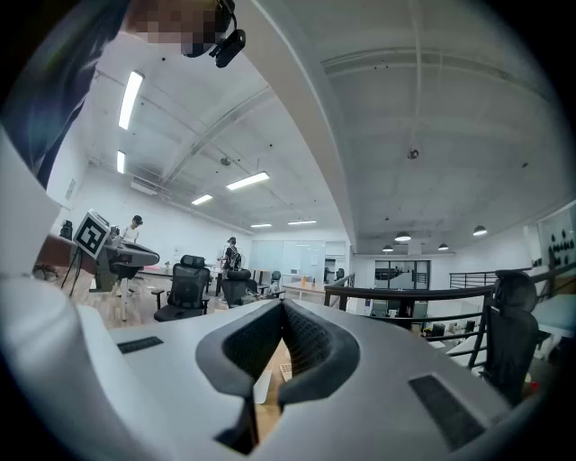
proximity winner the surface at (159, 215) vs the surface at (222, 149): the surface at (222, 149)
proximity winner the surface at (349, 141) vs the surface at (316, 227): the surface at (349, 141)
proximity winner the surface at (390, 311) vs the surface at (334, 128): the surface at (334, 128)
distance from the surface at (334, 128) to the surface at (390, 311): 8.4 m
the surface at (291, 259) depth (from camera): 5.7 m
distance between the surface at (291, 259) and the surface at (222, 149): 4.7 m
